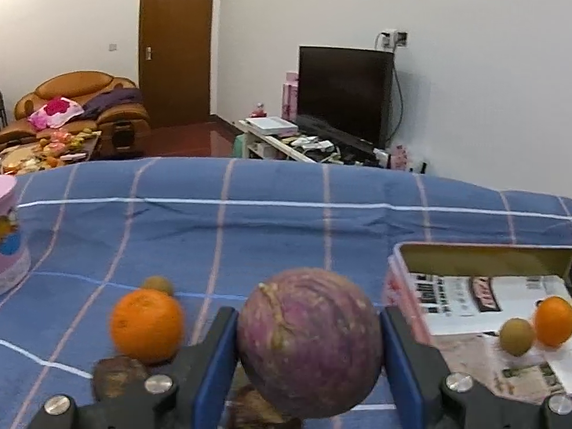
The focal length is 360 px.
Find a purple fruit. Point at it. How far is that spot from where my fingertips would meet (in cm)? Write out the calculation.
Where the fingertips would meet: at (307, 318), depth ≈ 13.1 cm
Purple fruit: at (310, 341), depth ≈ 9.0 cm
Forward = object depth − fingertip depth = 9.0 − 13.1 = -4.1 cm
Right of the fingertips ≈ 0.1 cm
Down from the fingertips ≈ -0.5 cm
Distance = √(forward² + right² + down²) = √((-4.1)² + 0.1² + (-0.5)²) = 4.1 cm
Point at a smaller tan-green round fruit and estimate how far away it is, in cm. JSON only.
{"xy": [516, 335], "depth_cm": 20.3}
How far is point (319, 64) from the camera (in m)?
1.81
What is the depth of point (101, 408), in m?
0.07
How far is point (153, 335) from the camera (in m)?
0.18
